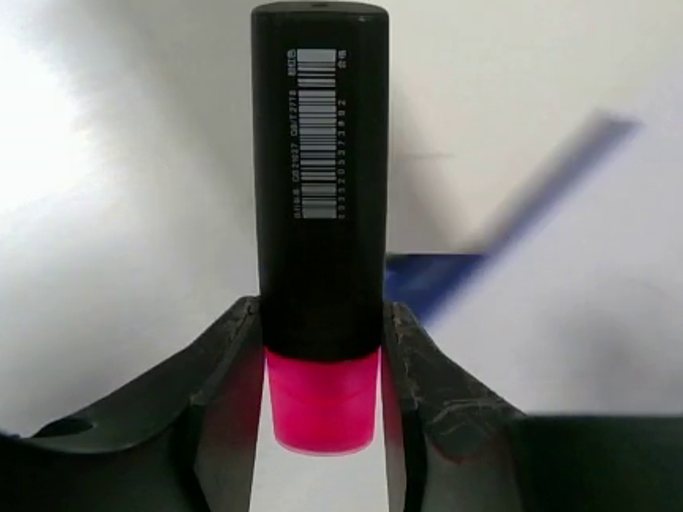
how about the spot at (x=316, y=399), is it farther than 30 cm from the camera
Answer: No
